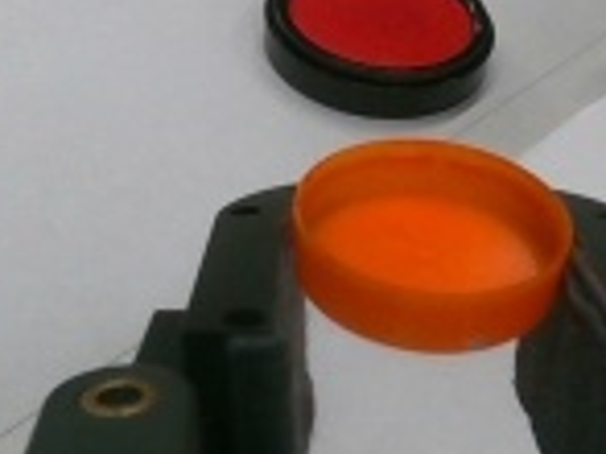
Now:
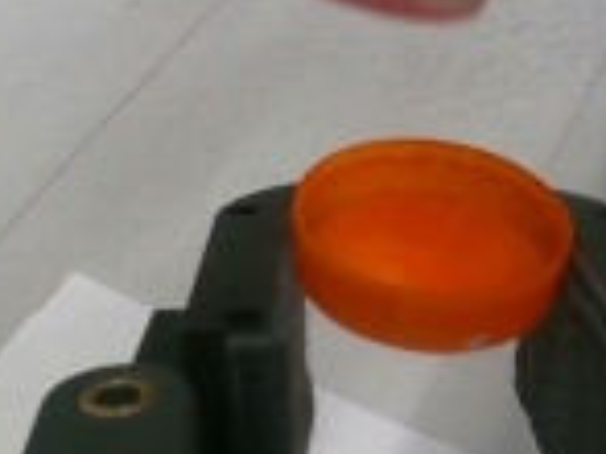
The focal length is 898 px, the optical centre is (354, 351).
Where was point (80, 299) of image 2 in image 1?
out of view
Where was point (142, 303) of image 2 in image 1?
out of view
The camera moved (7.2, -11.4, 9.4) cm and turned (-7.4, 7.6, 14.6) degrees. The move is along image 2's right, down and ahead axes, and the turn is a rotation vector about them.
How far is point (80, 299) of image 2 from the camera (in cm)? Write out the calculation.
In image 1: out of view, so can't triangulate
Depth ≈ 17.4 cm
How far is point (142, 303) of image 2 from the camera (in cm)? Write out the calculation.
In image 1: out of view, so can't triangulate
Depth ≈ 17.5 cm
